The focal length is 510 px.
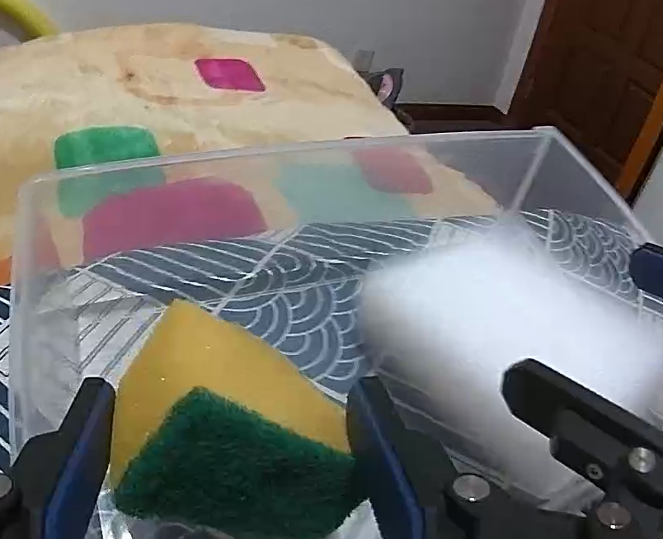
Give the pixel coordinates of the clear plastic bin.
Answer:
(35, 306)

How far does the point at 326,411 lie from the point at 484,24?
2.24 m

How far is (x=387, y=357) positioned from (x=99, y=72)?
54.0 centimetres

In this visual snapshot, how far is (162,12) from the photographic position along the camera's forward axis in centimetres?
130.3

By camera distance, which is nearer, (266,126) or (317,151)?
(317,151)

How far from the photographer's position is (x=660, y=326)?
0.669 feet

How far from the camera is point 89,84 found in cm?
51.1

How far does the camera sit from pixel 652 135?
1.10 metres

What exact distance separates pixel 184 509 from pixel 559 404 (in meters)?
0.10

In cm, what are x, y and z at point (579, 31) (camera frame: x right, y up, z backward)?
(109.8, 97.3, -180.4)

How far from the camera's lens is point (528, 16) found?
2.00 m

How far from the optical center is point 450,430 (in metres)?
0.18

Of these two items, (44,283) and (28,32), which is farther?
(28,32)

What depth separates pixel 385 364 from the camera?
212 mm

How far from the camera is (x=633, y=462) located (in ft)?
0.30

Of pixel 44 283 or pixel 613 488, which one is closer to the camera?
pixel 613 488

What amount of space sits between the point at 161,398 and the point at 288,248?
13.6 cm

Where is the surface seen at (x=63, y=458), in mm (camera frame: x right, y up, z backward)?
(-46, -34, -77)

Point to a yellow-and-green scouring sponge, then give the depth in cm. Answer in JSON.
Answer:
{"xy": [233, 430], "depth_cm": 9.7}
